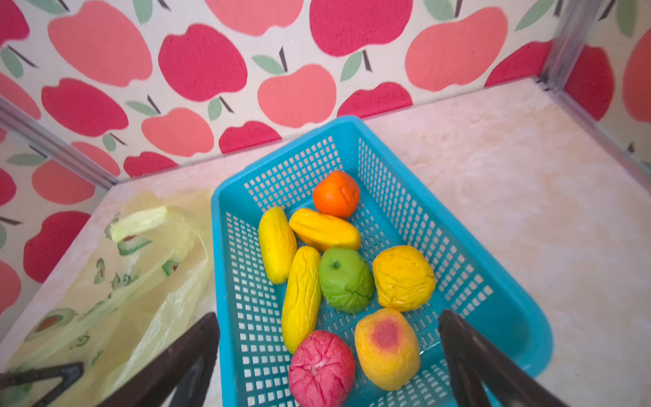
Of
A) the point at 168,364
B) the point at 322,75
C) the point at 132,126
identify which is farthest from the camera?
the point at 132,126

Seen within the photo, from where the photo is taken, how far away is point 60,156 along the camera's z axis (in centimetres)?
62.6

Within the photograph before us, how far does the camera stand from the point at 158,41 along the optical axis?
459 mm

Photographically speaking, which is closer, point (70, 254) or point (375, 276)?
point (375, 276)

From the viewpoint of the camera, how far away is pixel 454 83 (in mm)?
495

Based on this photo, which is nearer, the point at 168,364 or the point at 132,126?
the point at 168,364

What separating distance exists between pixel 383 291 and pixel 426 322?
2.82 inches

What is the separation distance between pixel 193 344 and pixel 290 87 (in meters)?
0.54

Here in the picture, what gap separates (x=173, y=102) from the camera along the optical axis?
21.87 inches

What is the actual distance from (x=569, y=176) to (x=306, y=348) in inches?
16.66

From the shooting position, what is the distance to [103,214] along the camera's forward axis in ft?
2.05

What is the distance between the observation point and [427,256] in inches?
11.21

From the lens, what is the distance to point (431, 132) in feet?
1.49

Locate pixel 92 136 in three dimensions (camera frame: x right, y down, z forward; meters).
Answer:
(-0.646, -0.157, 0.627)

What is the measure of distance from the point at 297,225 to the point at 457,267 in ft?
0.71

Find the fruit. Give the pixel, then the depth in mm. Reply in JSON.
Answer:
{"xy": [347, 280], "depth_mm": 262}

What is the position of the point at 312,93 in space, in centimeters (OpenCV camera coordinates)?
(-3.1, -22.9, 53.9)

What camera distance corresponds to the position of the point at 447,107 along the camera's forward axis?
481 mm
